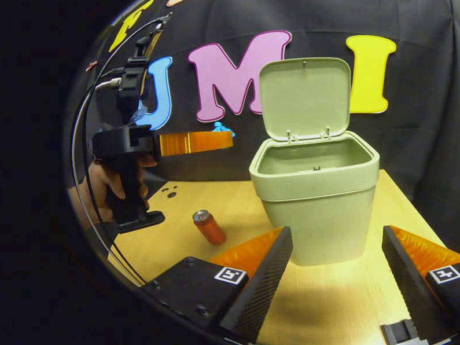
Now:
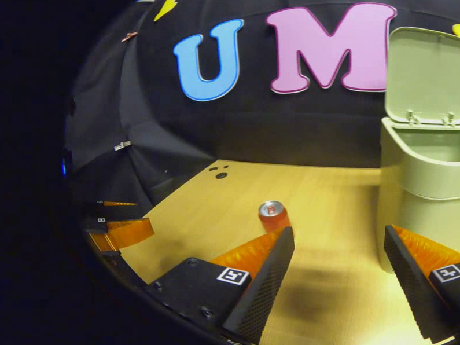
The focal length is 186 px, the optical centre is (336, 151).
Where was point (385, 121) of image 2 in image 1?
[265, 143]
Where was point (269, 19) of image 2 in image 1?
[190, 57]
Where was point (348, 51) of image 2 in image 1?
[251, 80]
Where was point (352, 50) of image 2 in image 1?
[254, 79]
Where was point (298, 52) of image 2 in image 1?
[213, 85]
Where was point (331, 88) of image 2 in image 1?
[242, 114]
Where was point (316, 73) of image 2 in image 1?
[228, 103]
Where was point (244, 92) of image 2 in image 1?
[179, 122]
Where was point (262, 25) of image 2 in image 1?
[186, 62]
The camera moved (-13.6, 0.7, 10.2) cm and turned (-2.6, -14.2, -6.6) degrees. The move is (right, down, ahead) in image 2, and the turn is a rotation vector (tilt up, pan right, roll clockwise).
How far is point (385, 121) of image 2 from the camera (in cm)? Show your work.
Match in image 1: (265, 143)
Lens distortion: too large to triangulate
Depth by eye ≈ 31.5 cm
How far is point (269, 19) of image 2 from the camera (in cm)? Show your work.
Match in image 1: (190, 57)
Lens distortion: too large to triangulate
Depth by eye ≈ 37.0 cm
